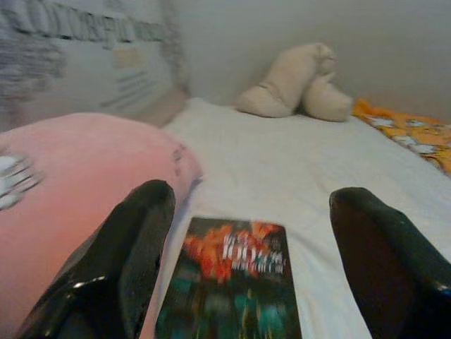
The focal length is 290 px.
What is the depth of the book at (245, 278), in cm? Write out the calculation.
True size: about 14.7 cm
Endpoints: (172, 278), (292, 278)
Apparent size = 292 - 172 = 120 px
Depth = focal length * true size / apparent size = 290 * 14.7 / 120 = 35.5 cm
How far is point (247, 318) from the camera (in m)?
0.301
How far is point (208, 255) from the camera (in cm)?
37.8
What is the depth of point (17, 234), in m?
0.224
